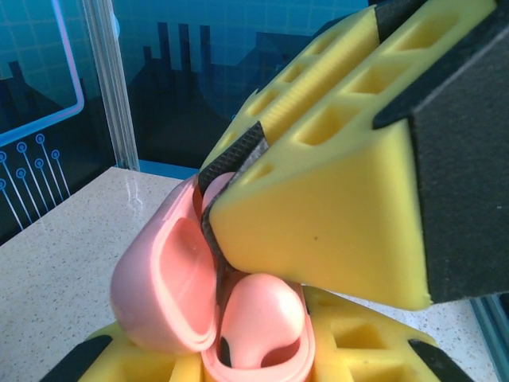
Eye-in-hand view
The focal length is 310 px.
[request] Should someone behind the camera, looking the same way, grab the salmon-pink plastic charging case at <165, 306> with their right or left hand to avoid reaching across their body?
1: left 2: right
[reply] 1
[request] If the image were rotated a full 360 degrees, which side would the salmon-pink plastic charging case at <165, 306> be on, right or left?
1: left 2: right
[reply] 1
